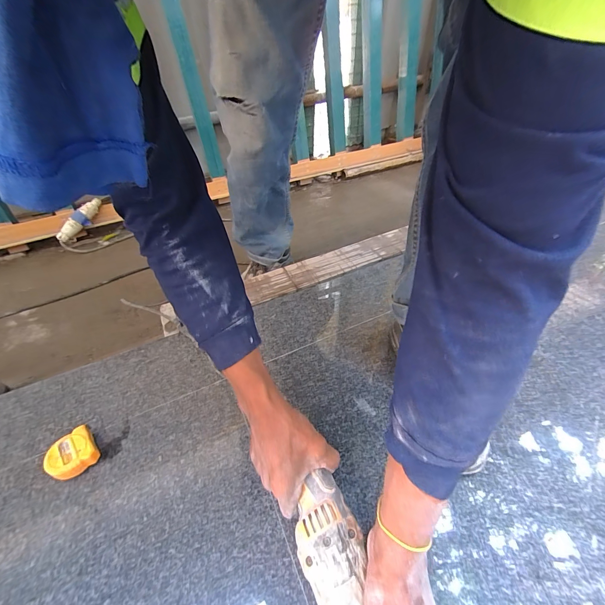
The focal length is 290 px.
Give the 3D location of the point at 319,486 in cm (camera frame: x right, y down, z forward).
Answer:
(1.9, 20.7, 32.9)

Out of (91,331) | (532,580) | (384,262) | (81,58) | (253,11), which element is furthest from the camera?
(91,331)

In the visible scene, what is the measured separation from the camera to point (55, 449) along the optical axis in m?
0.41

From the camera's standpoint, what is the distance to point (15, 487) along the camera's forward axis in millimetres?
407

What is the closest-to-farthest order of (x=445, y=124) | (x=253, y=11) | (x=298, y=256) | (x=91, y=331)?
(x=445, y=124) → (x=253, y=11) → (x=91, y=331) → (x=298, y=256)

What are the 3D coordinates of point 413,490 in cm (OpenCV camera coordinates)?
(8.6, 14.5, 22.6)

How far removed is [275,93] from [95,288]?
864mm

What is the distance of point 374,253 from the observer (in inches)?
31.03

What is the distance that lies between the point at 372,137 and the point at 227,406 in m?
1.44

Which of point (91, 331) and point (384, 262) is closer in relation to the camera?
point (384, 262)

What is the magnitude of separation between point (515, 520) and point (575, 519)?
0.07 meters

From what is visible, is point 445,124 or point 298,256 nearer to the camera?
point 445,124

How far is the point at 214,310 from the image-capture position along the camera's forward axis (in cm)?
31.3

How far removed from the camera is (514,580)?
322mm

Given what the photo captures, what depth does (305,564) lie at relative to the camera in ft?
0.95

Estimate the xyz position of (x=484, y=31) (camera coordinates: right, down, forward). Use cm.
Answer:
(7.9, -11.8, 12.7)

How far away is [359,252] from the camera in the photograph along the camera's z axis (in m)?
0.80

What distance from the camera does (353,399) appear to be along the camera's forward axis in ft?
1.58

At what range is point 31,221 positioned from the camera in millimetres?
1189

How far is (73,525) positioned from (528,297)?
1.808 ft

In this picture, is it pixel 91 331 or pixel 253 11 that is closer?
pixel 253 11

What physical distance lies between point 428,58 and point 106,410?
2003 mm

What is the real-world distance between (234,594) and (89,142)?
44.3 centimetres
